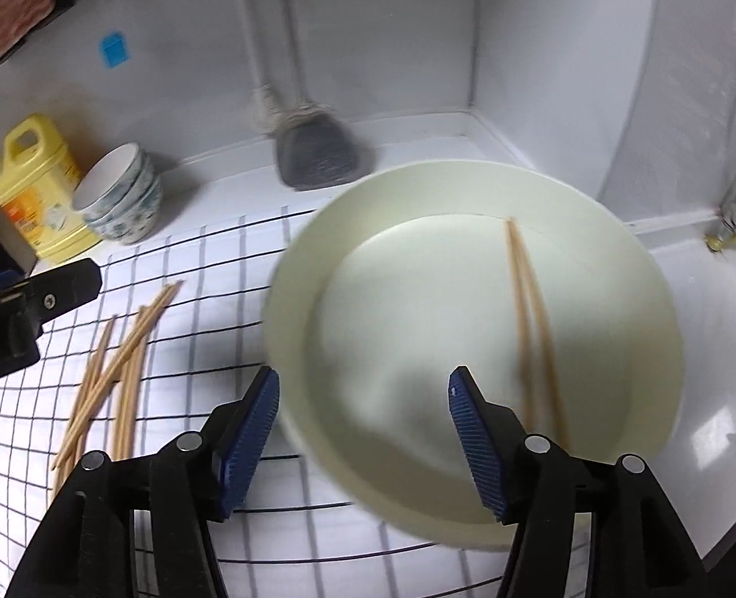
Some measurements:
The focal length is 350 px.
1. How far back from the lens is the plate at pixel (418,226)?
About 313 millimeters.
2. i need the depth for point (113,449)
About 223 millimeters.
3. How far is point (462,348) located from the plate at pixel (418,226)?
About 126 millimeters.
4. quick q: point (562,277) under 400 millimeters from the cam?
Yes.
